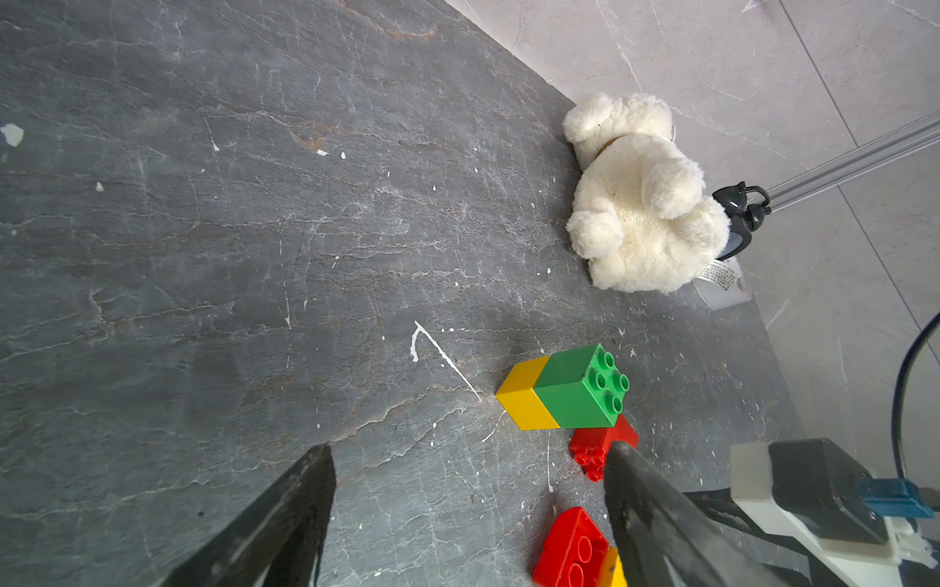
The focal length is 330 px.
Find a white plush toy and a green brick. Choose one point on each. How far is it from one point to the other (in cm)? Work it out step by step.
White plush toy: pixel (647, 227), depth: about 32.7 cm
Green brick: pixel (582, 386), depth: about 18.2 cm
Gap in the image plane: about 15.5 cm
Depth gap = 32.7 - 18.2 = 14.5 cm
Distance = sqrt(gap in the image plane^2 + depth gap^2) = sqrt(15.5^2 + 14.5^2) = 21.2 cm
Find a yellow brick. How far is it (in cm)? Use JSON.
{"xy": [517, 396], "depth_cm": 22.3}
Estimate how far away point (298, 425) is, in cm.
16.6
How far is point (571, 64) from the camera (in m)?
0.488
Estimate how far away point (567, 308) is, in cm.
32.0
